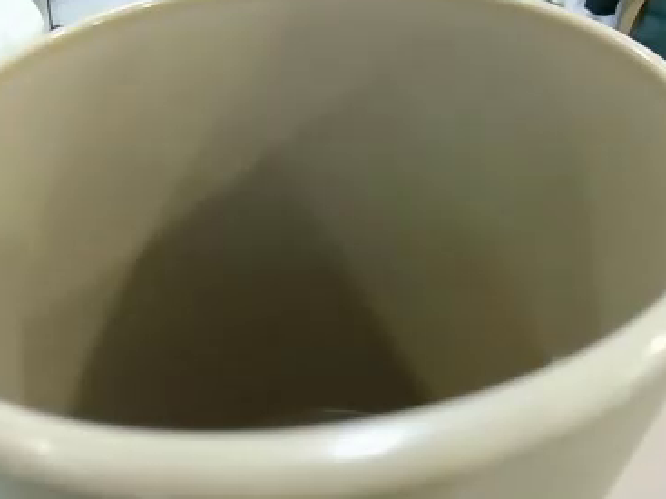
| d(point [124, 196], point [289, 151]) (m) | 0.029 |
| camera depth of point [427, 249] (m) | 0.115 |
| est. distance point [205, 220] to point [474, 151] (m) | 0.048 |
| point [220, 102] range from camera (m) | 0.106 |
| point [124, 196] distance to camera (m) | 0.104 |
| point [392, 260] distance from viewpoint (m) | 0.120 |
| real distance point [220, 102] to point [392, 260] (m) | 0.042 |
